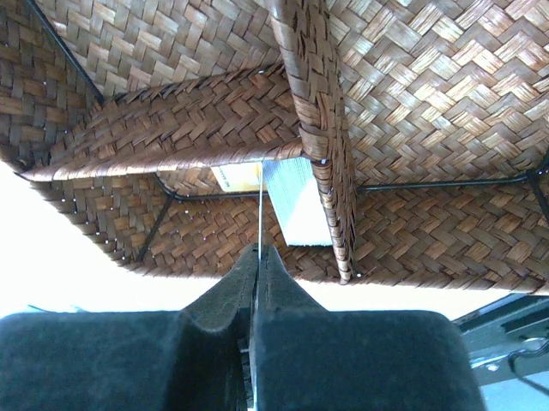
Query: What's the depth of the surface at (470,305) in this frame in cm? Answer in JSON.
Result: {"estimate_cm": 32.2}
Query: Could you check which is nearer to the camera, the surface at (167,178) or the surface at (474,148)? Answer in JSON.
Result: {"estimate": "surface at (474,148)"}
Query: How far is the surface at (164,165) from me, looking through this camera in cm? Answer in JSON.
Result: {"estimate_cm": 15.4}
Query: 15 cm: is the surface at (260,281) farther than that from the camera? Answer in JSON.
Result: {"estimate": false}
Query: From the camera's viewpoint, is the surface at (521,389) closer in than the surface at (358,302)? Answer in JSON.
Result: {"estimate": false}
